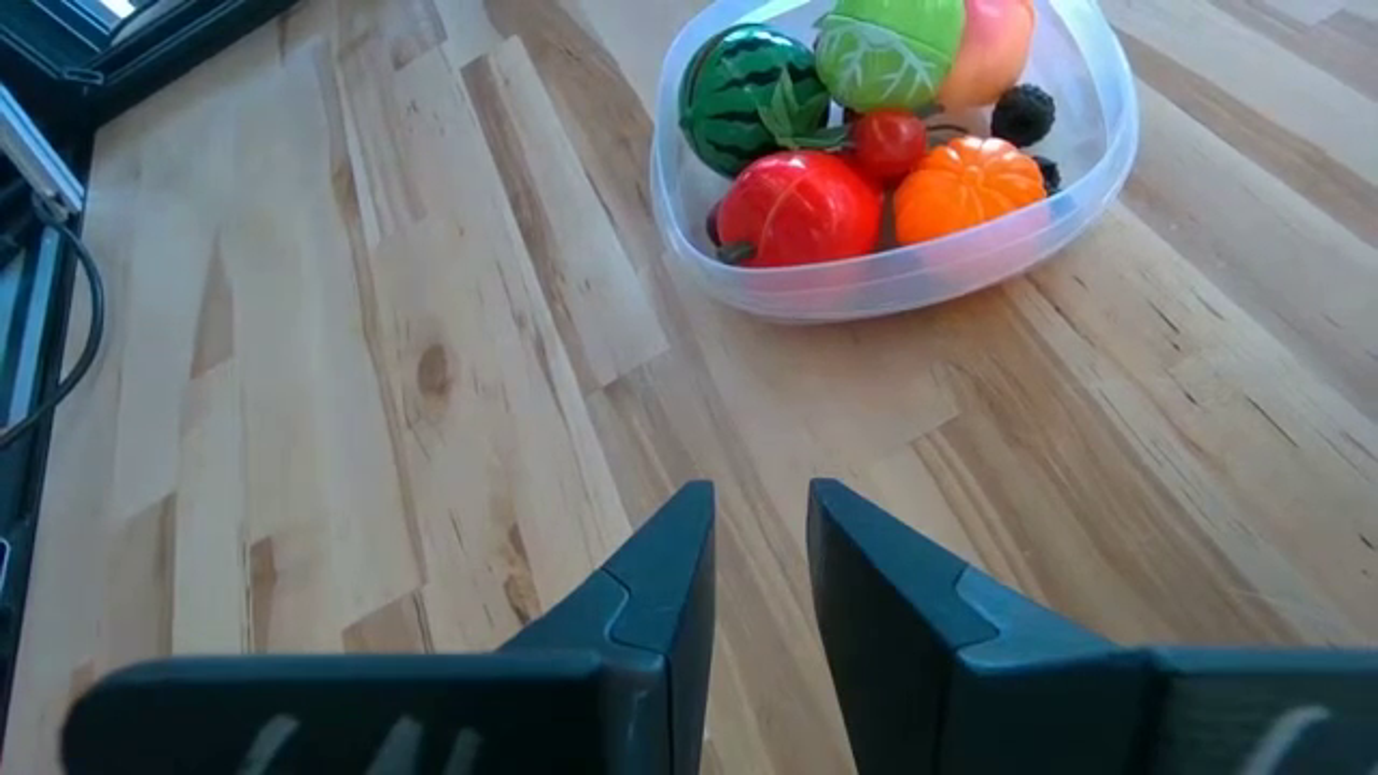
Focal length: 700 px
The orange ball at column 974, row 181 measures 1.3 inches across.
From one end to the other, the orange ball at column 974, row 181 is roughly 2.0 inches.
